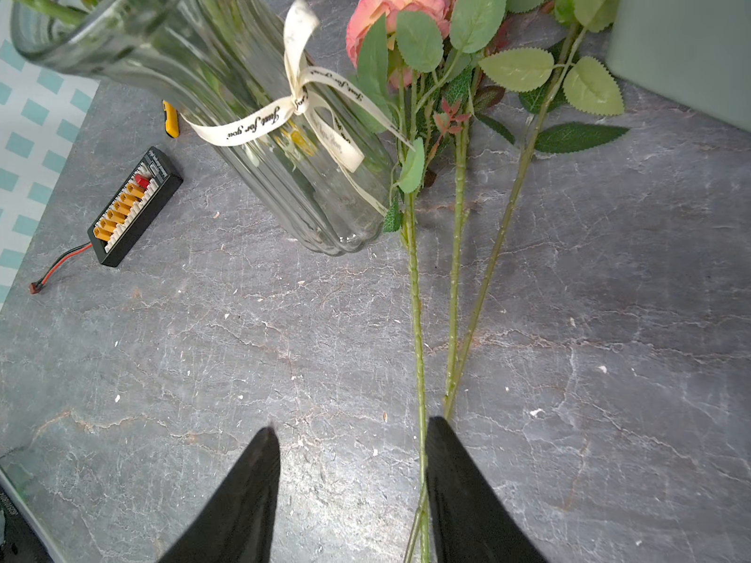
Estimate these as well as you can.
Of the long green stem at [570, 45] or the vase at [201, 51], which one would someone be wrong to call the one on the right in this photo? the vase
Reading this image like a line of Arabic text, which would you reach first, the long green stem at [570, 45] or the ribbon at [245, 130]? the long green stem
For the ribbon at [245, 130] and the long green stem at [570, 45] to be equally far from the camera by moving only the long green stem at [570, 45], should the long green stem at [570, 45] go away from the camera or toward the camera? toward the camera
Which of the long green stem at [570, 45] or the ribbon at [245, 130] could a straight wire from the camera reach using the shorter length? the ribbon
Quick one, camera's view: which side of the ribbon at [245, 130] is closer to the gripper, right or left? right
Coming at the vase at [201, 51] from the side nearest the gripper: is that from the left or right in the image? right
